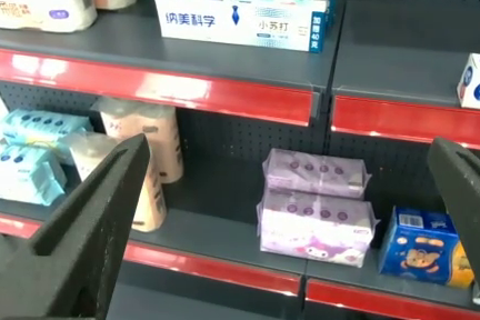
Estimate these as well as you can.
Input: How wide is the purple tissue pack located at x=315, y=205 from the gripper's point of view?
Output: 12.1 centimeters
Input: Report the point-to-point distance between the purple tissue pack located at x=315, y=205 and the blue box located at x=419, y=248.
Output: 19.2 centimeters
Input: Next: overall length of the purple tissue pack located at x=315, y=205.
Output: 20.8 centimeters
